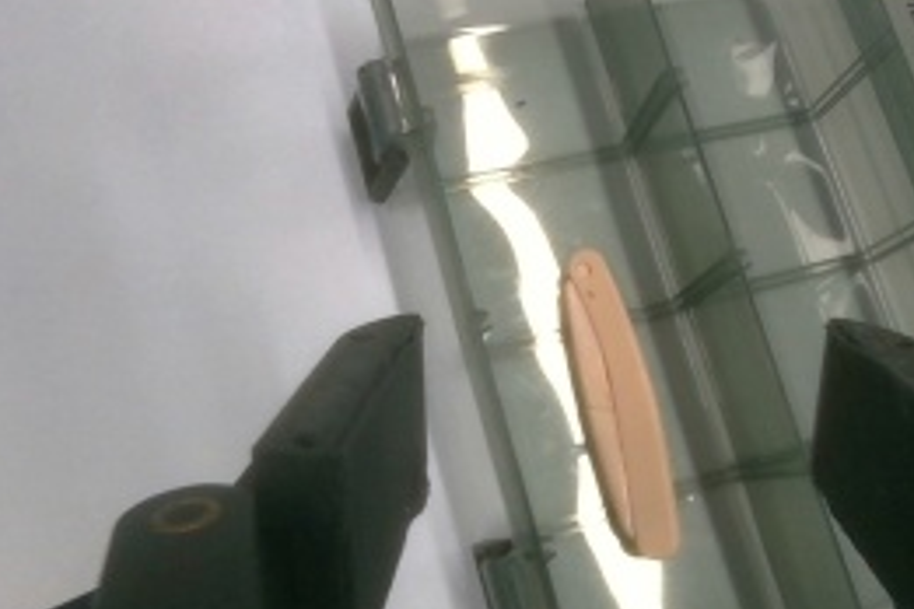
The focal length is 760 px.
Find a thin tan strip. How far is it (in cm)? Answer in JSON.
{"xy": [618, 404], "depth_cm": 19.3}
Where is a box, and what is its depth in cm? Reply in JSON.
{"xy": [723, 246], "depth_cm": 18.1}
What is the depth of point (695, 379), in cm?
20.8
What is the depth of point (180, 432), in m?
0.183
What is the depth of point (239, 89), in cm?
20.6
